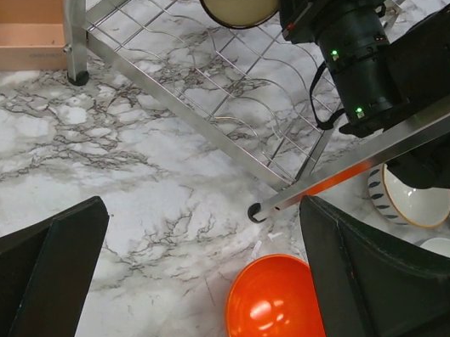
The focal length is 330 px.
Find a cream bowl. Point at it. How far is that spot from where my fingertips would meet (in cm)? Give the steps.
Where the fingertips would meet: at (203, 203), depth ≈ 14.9 cm
Cream bowl: at (429, 203), depth ≈ 44.4 cm
Ahead = object depth − fingertip depth = 44.4 − 14.9 = 29.5 cm
Right of the fingertips ≈ 28.9 cm
Down from the fingertips ≈ 3.8 cm
Total distance = √(ahead² + right² + down²) = √(29.5² + 28.9² + 3.8²) = 41.5 cm
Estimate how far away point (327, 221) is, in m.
0.115
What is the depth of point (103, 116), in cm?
37.8
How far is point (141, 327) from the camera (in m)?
0.323
